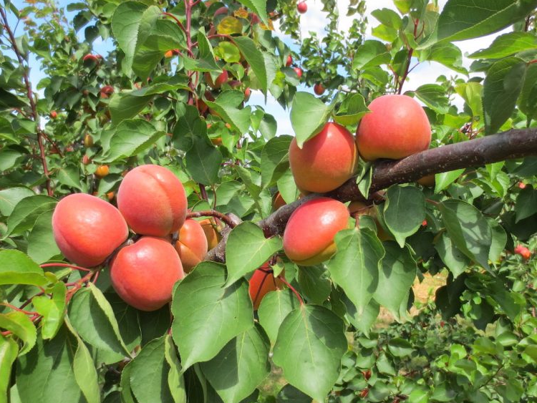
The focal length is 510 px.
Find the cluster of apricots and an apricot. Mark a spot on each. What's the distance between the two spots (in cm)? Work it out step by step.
Cluster of apricots: pixel (146, 220), depth ≈ 37.8 cm
Apricot: pixel (393, 129), depth ≈ 33.7 cm
Offset across the image ≈ 18.5 cm
Depth offset = 37.8 − 33.7 = 4.1 cm
Distance = √(offset across the image² + depth offset²) = √(18.5² + 4.1²) = 18.9 cm
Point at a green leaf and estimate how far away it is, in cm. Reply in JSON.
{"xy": [54, 389], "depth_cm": 31.9}
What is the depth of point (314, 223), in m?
0.338
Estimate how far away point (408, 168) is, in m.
0.337
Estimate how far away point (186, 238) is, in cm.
43.0
